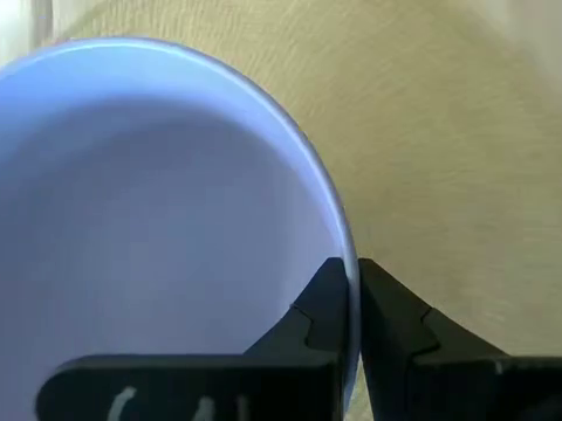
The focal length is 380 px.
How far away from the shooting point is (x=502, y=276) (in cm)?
16.7

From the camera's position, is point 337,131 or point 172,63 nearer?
point 172,63

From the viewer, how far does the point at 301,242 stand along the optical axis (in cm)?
12.3

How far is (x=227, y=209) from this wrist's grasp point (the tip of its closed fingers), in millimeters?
51

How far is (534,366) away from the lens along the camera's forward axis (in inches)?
1.29

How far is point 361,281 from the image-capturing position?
0.088m

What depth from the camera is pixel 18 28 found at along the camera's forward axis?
0.259 metres

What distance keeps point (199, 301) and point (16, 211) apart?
75 millimetres

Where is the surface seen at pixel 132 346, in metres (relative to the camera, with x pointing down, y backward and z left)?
(0.050, -0.143, 0.053)

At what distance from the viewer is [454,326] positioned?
0.211 ft

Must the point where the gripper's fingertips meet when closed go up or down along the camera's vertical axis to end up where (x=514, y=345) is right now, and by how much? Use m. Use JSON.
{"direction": "down", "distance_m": 0.042}

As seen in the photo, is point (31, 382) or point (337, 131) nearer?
point (31, 382)

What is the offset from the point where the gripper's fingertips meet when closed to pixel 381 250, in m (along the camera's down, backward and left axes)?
(0.000, -0.075, -0.028)

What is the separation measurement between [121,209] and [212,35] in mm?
125

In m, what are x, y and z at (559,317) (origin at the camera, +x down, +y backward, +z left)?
(0.049, -0.159, -0.126)

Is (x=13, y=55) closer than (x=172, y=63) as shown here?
No

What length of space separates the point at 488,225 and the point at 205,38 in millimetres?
182

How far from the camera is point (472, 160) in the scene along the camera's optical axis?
175mm

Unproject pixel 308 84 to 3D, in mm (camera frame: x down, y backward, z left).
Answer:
(-67, -201, -15)

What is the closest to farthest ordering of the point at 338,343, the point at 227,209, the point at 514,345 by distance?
1. the point at 338,343
2. the point at 227,209
3. the point at 514,345

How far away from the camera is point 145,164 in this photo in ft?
0.459

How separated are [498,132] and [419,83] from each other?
0.045 meters

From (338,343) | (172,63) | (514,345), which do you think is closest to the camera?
(338,343)

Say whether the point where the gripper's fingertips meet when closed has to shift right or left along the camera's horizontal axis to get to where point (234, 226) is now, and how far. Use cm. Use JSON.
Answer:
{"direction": "left", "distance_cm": 3.7}

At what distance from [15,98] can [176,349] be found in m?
0.097

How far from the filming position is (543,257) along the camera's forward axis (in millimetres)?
163

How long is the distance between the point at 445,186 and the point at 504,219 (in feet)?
0.102
